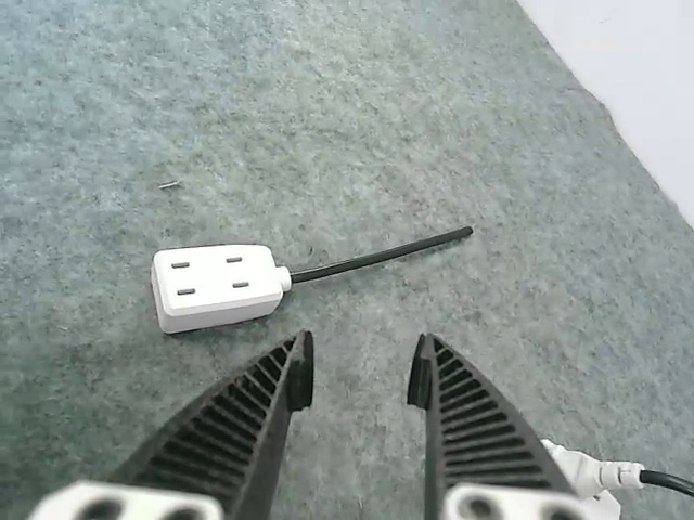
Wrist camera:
Question: camera to the spot at pixel x=15, y=329 distance pls
Answer in inches. Answer in a sentence.
Answer: The spot at pixel x=15, y=329 sits 7.1 inches from the camera.

Question: Tell me the distance from the camera to the outlet socket at x=213, y=286. Answer in inches. Answer in a sentence.
Answer: The estimated depth of the outlet socket at x=213, y=286 from the camera is 7.8 inches.

Question: By how much does the camera's distance to the spot at pixel x=570, y=328 exceed its distance to the spot at pixel x=315, y=328? Answer in inches. Answer in a sentence.
Answer: The spot at pixel x=570, y=328 sits deeper in the scene than the spot at pixel x=315, y=328, by 2.6 inches.

Question: Is the distance from the camera to the spot at pixel x=673, y=35 greater than the distance to the spot at pixel x=76, y=217?
Answer: yes

Question: Depth reading at the spot at pixel x=557, y=172? Answer in inches. Answer in a sentence.
Answer: Looking through the camera, the spot at pixel x=557, y=172 is about 14.8 inches away.

